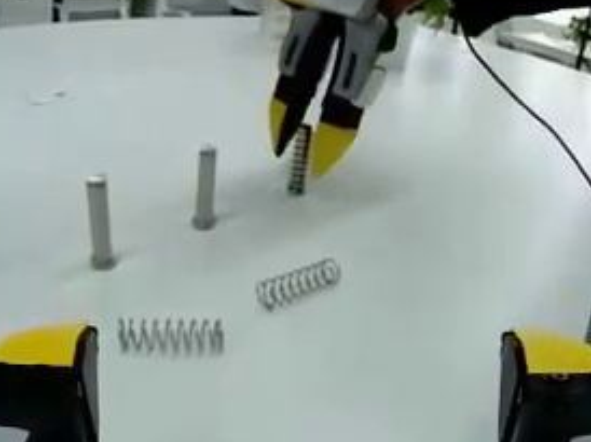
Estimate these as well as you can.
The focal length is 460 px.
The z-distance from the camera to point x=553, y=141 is 613 millimeters.
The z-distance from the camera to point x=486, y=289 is 289 millimeters.
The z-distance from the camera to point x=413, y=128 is 578 millimeters.
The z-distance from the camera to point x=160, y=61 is 730 millimeters.
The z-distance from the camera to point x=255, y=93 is 625 millimeters.
